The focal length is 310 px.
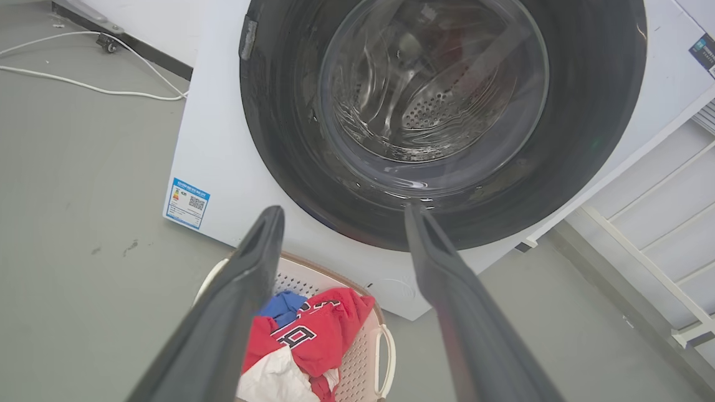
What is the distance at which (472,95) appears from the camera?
0.436m

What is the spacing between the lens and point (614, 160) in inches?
17.25

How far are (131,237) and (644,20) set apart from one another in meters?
0.832

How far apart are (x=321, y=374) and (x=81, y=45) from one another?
1.155 metres

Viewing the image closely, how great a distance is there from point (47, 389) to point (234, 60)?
50.8cm

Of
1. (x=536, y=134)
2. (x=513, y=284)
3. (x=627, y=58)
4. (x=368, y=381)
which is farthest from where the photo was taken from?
(x=513, y=284)

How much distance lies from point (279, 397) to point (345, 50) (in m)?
0.492

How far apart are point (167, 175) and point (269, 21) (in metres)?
0.535

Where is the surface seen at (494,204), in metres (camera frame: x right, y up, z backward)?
(0.209, -0.006, -0.465)

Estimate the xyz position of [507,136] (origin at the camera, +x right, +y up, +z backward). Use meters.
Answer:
(0.223, 0.097, -0.449)

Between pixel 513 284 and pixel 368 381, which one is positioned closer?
pixel 368 381

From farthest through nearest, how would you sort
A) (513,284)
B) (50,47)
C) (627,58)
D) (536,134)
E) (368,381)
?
(513,284)
(50,47)
(368,381)
(536,134)
(627,58)

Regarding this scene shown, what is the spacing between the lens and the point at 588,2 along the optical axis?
29.8 centimetres

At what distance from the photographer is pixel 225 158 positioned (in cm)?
50.6

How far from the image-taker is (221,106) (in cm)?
45.1

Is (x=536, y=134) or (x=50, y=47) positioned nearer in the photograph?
(x=536, y=134)

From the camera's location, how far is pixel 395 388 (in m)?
0.635

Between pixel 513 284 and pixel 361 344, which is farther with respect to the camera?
pixel 513 284

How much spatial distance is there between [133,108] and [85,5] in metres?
0.431

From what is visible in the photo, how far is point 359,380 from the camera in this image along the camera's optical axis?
0.511 metres

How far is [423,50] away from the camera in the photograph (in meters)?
0.408

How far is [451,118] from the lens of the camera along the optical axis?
0.469m

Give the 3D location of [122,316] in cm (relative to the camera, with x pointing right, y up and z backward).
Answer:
(-38.2, -18.9, -48.9)
